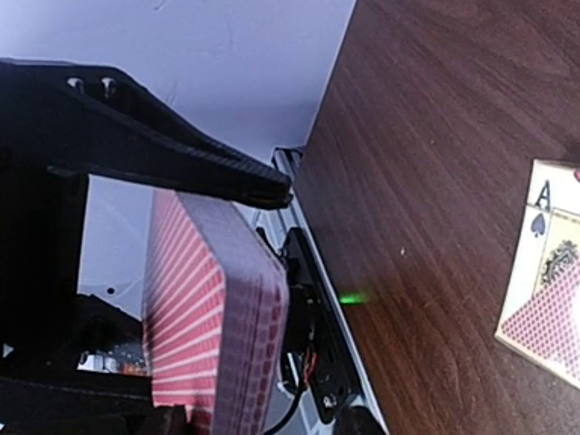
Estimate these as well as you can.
Query: What's the depth to the point at (477, 9) in m? Round it.
Result: 0.29 meters
Query: What's the depth to the point at (265, 108) in m? Round it.
Result: 0.57 meters
Query: What's the depth to the point at (558, 90) in m? Round it.
Result: 0.23 meters
Query: What's the depth to the point at (158, 400) in m? Round it.
Result: 0.14 meters
Query: What's the depth to the point at (548, 143) in m? Round it.
Result: 0.24 meters
Query: What's the depth to the point at (371, 244) in m? Round it.
Result: 0.41 meters
